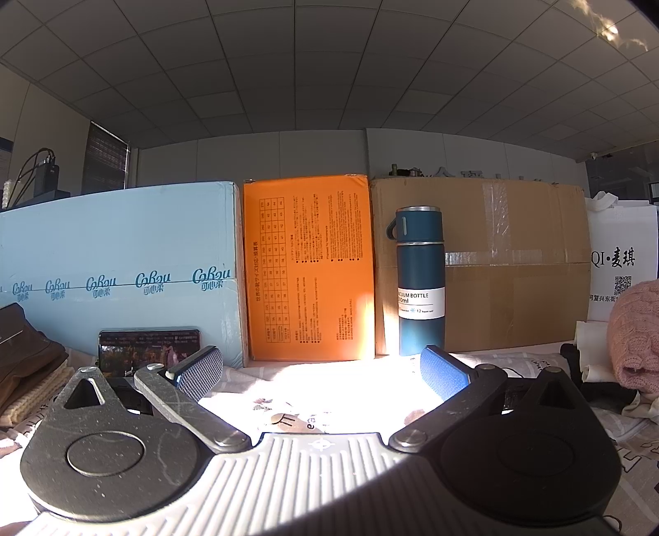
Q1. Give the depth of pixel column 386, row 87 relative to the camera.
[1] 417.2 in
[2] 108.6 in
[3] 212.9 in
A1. 2

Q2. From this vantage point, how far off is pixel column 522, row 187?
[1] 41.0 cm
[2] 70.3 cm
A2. 1

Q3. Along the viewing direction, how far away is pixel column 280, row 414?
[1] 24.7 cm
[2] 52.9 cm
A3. 1

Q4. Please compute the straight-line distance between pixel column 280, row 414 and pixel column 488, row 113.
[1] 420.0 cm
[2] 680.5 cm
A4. 1

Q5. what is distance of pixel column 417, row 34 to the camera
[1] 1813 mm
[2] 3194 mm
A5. 1

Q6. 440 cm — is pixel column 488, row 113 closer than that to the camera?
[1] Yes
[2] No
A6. 1

